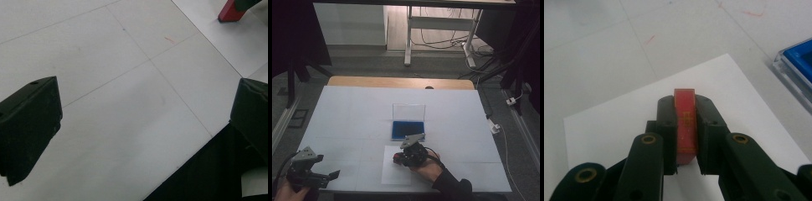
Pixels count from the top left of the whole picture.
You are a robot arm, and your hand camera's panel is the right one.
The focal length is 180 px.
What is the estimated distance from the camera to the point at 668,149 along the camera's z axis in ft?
0.253

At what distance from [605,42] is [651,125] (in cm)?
13.2

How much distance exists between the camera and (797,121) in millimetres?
129

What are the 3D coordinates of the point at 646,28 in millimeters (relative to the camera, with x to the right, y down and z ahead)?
(-32, -73, 182)

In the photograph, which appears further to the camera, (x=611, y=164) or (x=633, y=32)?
(x=633, y=32)

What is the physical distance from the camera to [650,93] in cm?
14.8

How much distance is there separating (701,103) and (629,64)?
0.095m

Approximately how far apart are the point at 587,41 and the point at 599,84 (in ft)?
0.187

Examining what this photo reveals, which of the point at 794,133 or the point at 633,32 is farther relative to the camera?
the point at 633,32

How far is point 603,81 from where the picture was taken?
156mm

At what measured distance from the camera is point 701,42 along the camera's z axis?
0.168 meters

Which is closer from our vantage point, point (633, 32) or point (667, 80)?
point (667, 80)

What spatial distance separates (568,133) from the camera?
0.448 ft

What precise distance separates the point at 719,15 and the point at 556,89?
0.170m

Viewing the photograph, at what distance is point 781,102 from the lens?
0.136m

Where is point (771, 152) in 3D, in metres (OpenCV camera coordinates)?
(0.060, 0.033, 0.121)

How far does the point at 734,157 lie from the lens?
0.205 feet

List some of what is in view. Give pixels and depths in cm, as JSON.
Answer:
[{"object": "red stamp", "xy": [684, 121], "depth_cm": 9.1}, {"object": "white sheet", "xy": [615, 126], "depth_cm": 13.7}]
